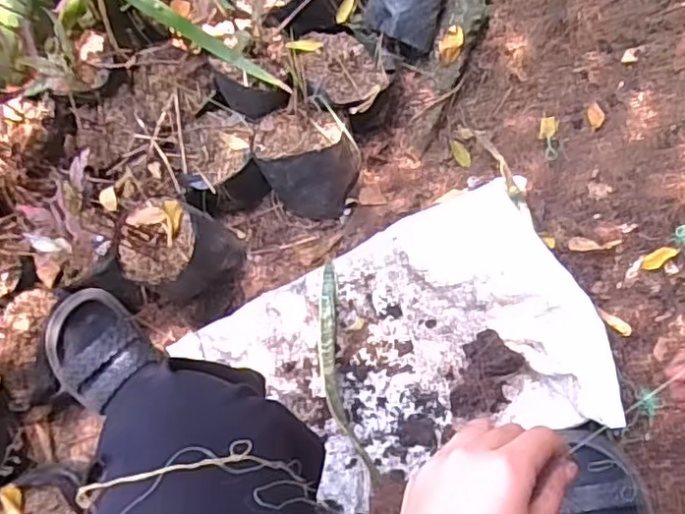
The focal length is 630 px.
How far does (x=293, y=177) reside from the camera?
787 millimetres

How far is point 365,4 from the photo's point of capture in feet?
2.685

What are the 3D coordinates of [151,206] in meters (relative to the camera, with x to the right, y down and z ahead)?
(-0.221, -0.059, 0.776)

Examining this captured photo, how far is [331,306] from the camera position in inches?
32.07

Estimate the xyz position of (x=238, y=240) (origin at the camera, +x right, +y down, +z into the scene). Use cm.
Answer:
(-13.3, -2.2, 84.5)

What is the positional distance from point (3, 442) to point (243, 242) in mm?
362

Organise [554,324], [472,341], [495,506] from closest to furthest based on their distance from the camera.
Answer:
1. [495,506]
2. [554,324]
3. [472,341]

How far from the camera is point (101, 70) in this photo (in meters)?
0.862

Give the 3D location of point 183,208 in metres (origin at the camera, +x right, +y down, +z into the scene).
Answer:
(-0.185, -0.057, 0.774)

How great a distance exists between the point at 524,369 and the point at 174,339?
0.446 meters

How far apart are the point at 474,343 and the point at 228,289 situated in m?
0.322

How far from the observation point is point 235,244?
2.728 ft

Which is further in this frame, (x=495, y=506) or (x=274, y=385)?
(x=274, y=385)

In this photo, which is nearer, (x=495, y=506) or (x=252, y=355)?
(x=495, y=506)

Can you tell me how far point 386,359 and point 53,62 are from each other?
1.595ft

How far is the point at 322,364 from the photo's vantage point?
0.782m

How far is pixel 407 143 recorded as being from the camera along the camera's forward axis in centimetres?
83.4

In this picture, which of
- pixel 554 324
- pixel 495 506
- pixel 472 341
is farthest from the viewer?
pixel 472 341

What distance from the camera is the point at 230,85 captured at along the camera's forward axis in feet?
2.673

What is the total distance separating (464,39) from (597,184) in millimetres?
250

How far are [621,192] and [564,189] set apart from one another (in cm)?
7.1

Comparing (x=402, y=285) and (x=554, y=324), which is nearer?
(x=554, y=324)

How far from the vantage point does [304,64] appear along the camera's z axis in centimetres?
77.5
